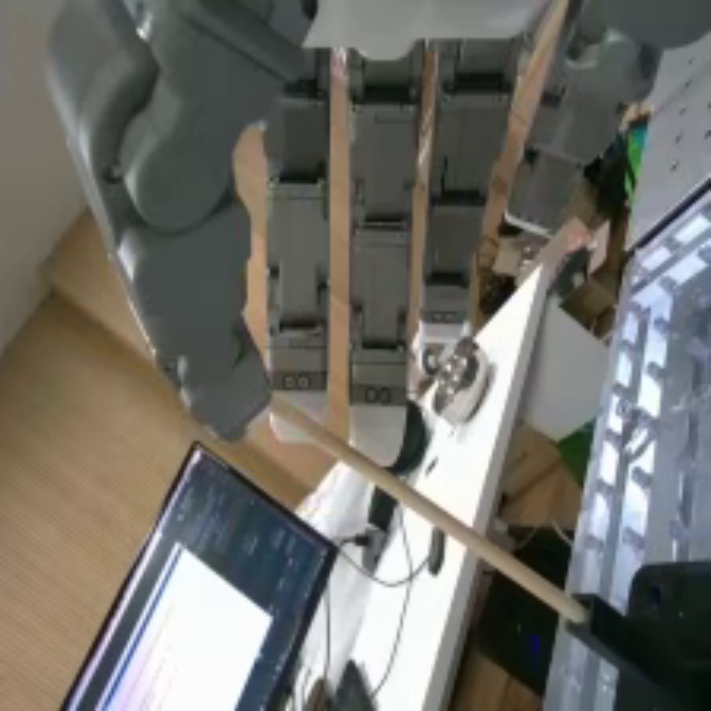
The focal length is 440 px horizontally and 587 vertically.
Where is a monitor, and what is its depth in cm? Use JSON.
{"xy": [217, 607], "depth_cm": 77.9}
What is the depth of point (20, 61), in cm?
173.7
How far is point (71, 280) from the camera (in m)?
2.386
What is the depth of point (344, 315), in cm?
270.2
